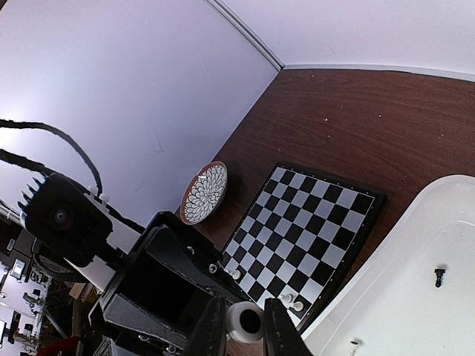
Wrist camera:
> Would the gripper still be short of the chequered black-and-white board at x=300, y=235 after advancing 100 millimetres in the direction it points? Return a boolean.
true
> how much left or right till im lined up with the chequered black-and-white board
Measure in millimetres. Count left as positive.
-102
